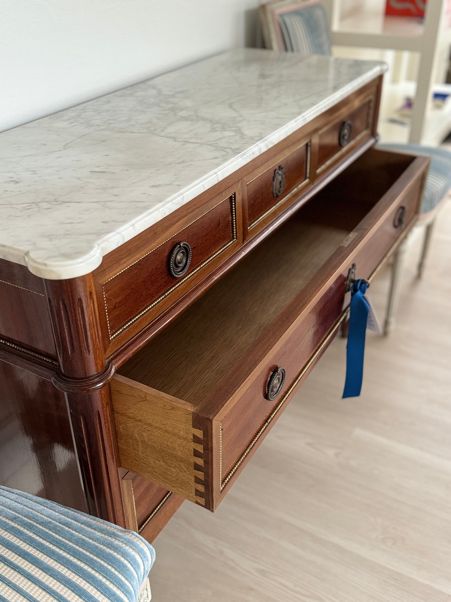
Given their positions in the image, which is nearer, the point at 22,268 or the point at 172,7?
the point at 22,268

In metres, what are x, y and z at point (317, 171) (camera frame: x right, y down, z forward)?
(0.19, -0.26, 1.16)

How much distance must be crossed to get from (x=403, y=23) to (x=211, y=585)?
5.88 feet

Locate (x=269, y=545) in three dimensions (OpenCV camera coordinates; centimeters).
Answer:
(8, 46, 108)

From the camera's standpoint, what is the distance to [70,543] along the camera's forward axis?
2.13ft

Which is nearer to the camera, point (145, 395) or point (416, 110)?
point (145, 395)

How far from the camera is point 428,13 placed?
1.69m

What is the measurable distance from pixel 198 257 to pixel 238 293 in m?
0.25

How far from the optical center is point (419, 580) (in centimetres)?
101

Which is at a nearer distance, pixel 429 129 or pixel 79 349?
pixel 79 349

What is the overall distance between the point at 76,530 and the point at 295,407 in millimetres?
803

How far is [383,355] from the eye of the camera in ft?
5.12

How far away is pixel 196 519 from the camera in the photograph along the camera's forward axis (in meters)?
1.14

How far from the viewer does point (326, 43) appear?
1.71 metres

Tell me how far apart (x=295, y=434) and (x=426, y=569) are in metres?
0.39

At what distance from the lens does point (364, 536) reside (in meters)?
1.09

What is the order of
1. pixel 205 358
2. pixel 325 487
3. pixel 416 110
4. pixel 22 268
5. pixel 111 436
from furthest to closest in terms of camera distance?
1. pixel 416 110
2. pixel 325 487
3. pixel 205 358
4. pixel 111 436
5. pixel 22 268

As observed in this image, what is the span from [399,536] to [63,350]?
2.56ft

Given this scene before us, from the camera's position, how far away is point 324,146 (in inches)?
45.8

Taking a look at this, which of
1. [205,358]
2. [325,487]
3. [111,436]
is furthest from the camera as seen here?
[325,487]

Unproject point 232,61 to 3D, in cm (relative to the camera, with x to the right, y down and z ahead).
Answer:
(2, -56, 136)

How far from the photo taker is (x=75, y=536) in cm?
66

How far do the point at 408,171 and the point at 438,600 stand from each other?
833 millimetres
